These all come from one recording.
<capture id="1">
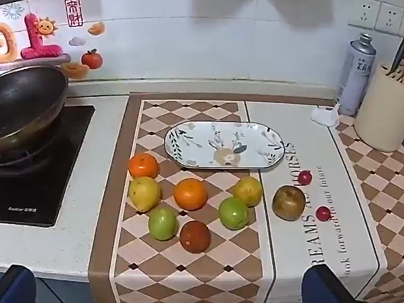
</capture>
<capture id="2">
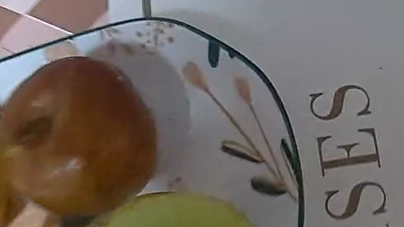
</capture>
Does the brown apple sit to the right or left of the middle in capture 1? right
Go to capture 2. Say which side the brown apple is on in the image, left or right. left
